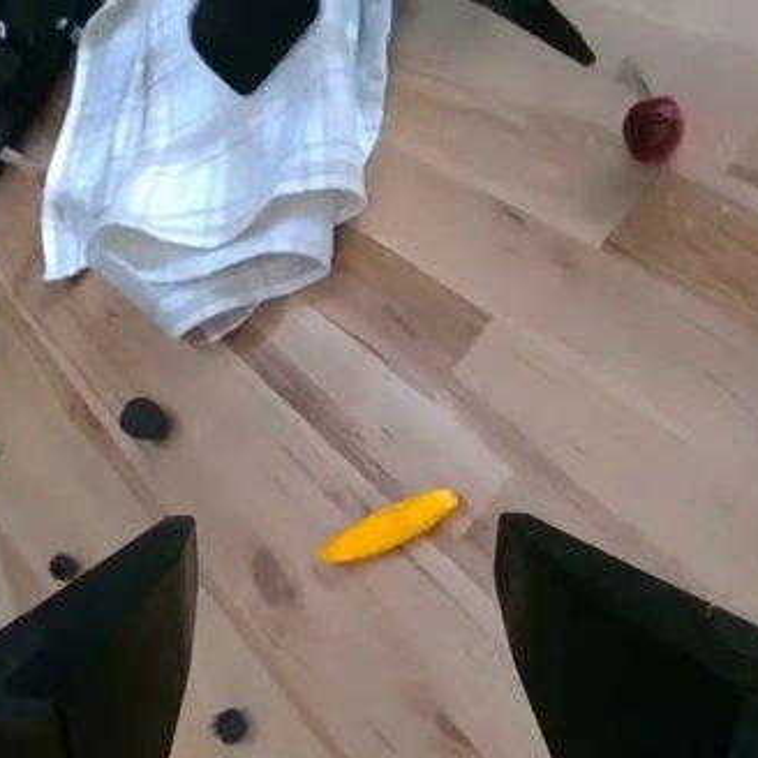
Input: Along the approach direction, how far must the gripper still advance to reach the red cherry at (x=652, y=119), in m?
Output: 0.201
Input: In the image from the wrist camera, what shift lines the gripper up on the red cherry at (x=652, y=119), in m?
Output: right by 0.125, up by 0.062
